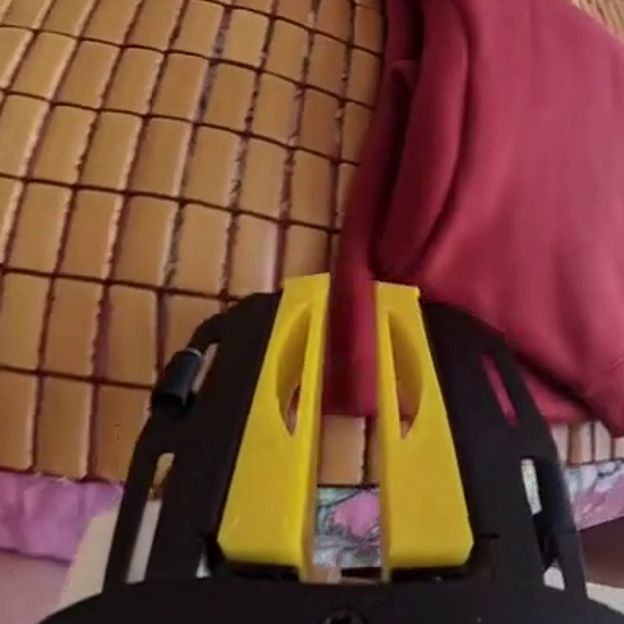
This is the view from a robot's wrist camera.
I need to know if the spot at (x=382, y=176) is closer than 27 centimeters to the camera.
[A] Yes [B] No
A

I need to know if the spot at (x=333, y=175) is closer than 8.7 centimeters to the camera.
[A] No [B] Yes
A

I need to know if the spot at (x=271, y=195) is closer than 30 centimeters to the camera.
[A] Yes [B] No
A

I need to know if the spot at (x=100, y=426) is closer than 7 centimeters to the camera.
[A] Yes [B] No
B

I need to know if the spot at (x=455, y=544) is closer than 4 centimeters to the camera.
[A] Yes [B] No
B

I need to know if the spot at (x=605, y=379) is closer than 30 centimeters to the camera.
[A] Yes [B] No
A

